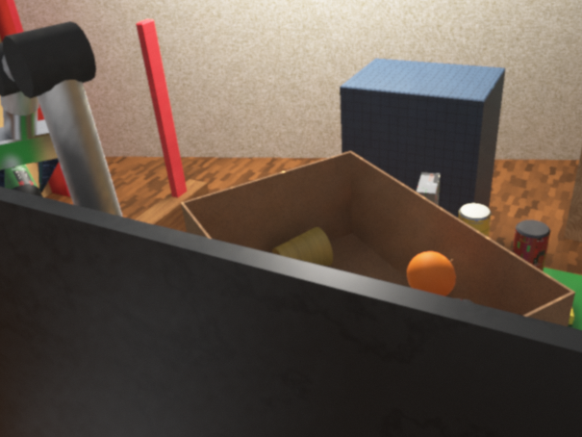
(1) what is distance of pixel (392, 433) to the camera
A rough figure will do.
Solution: 0.5 m.
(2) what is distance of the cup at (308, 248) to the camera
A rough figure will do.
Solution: 1.2 m.
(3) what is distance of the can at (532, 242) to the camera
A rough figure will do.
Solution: 1.1 m.
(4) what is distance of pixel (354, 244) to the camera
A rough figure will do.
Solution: 1.4 m.
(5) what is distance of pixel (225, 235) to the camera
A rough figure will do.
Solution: 1.2 m.
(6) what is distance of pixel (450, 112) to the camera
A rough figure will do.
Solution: 2.1 m.
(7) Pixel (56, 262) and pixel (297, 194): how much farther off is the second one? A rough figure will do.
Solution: 0.7 m.
